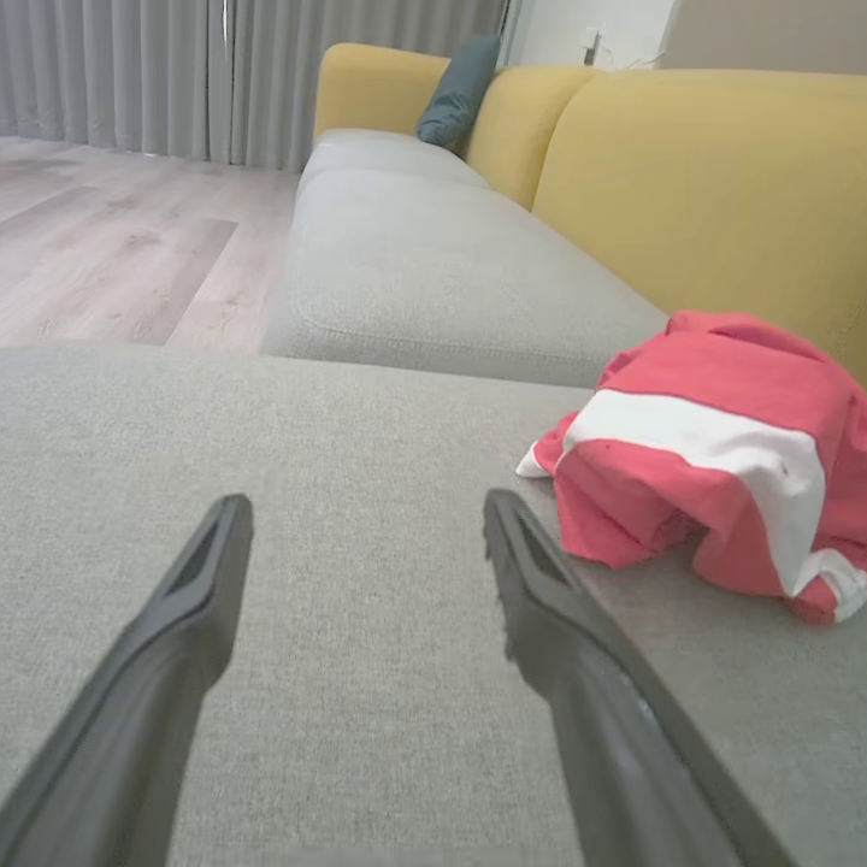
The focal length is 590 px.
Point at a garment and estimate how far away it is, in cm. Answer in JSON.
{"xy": [726, 441], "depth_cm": 22.8}
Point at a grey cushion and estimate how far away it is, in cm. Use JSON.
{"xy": [431, 284], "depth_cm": 72.0}
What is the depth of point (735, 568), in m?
0.255
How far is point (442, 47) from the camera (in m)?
3.190
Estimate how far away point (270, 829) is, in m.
0.185
